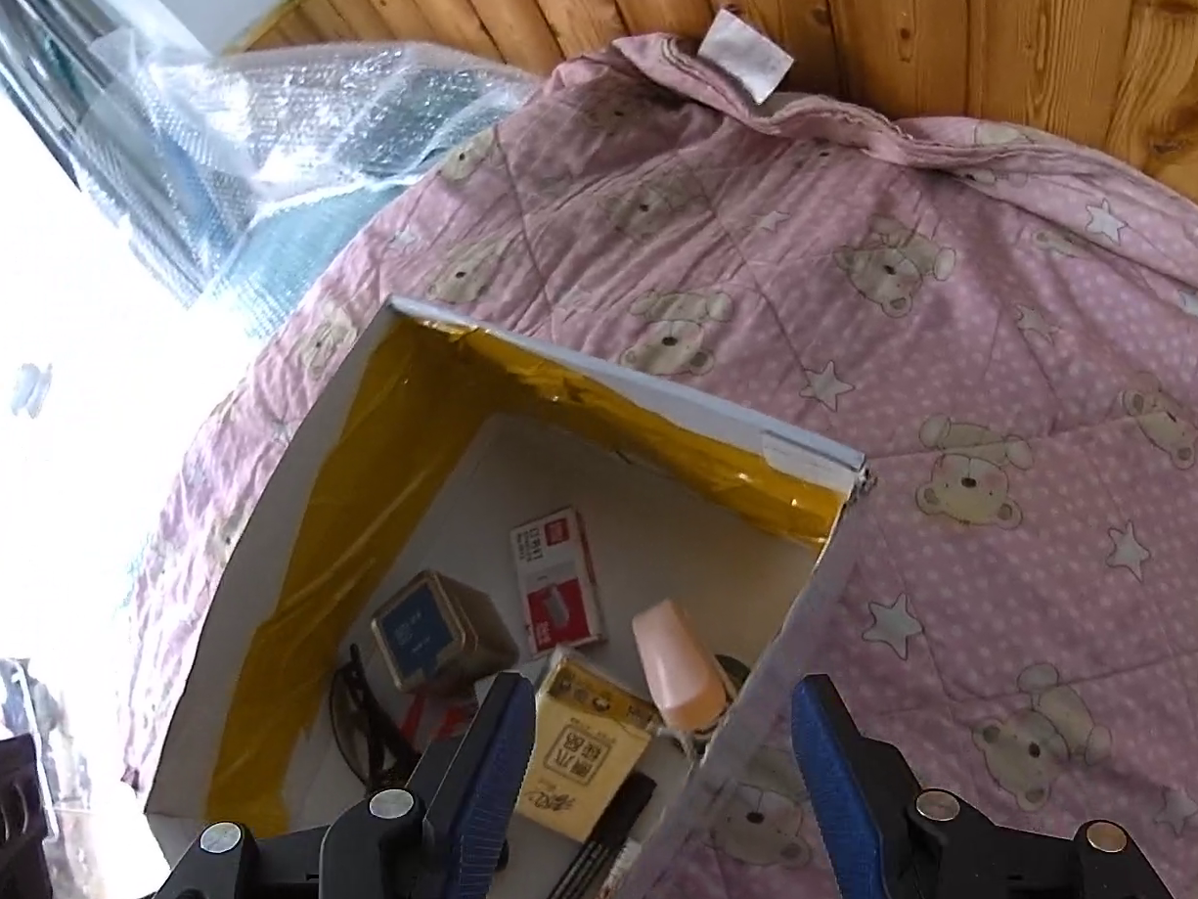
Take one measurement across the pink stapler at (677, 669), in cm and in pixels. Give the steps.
True size ~ 2.8 cm
Edge pixels: (647, 686), (711, 651)
Size in the image = sqrt((711 - 647)**2 + (686 - 651)**2) = 73 px
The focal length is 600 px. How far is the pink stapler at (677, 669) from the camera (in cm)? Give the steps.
Distance from the camera = focal length * true size / size in the image = 600 * 2.8 / 73 = 23.0 cm
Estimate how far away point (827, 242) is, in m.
0.306
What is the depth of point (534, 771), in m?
0.239
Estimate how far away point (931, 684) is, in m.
0.243
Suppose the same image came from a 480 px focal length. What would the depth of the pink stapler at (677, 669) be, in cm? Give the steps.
Distance from the camera = focal length * true size / size in the image = 480 * 2.8 / 73 = 18.4 cm
